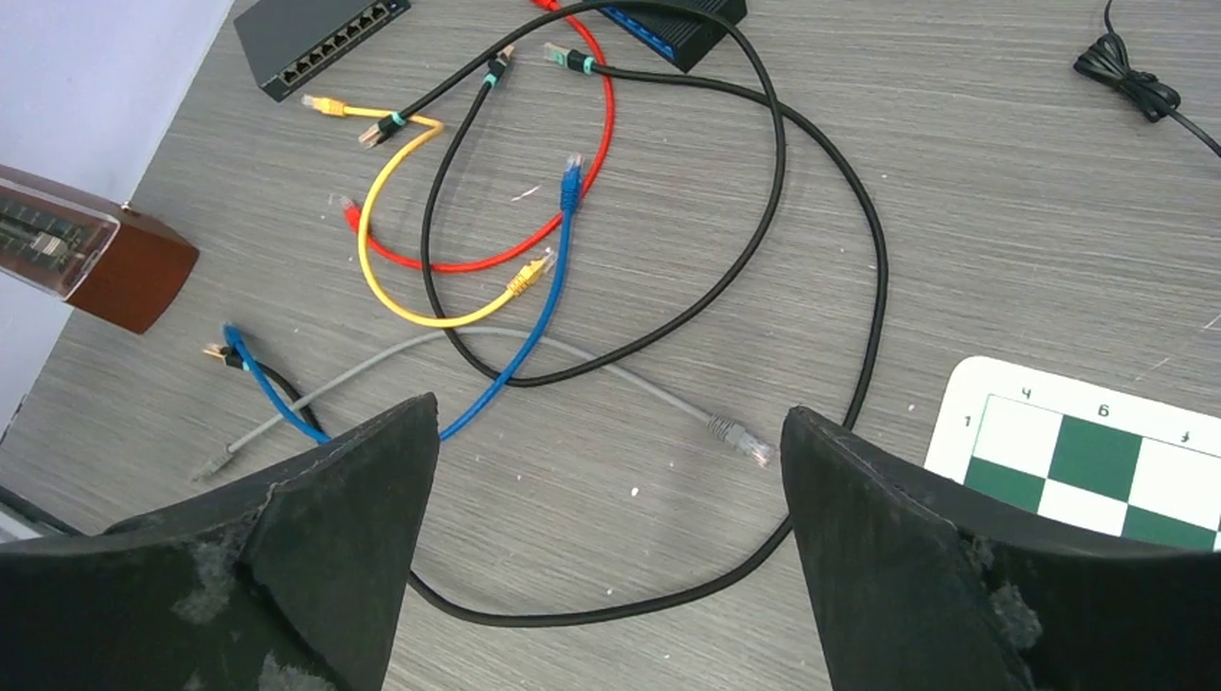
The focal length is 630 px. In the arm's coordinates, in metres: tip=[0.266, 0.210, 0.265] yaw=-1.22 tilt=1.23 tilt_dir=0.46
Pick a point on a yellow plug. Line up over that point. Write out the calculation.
Yellow plug: at (532, 272)
Where the gripper would land: (734, 504)
Error right in the picture ≈ -0.132 m
Error up in the picture ≈ 0.163 m
Picture right, in the arm's axes = (cos(yaw), sin(yaw)) = (cos(-1.22), sin(-1.22)) = (0.344, -0.939)
Picture up, in the arm's axes = (-sin(yaw), cos(yaw)) = (0.939, 0.344)
Move = error right × picture right + error up × picture up = -0.132 × (0.344, -0.939) + 0.163 × (0.939, 0.344) = (0.108, 0.180) m
Target = tip + move = (0.266, 0.210) + (0.108, 0.180) = (0.374, 0.390) m
Distance to move = √(0.108² + 0.180²) = 0.210 m
Lined up before the move (within 0.02 m)? 0.210 ≥ 0.02, so no
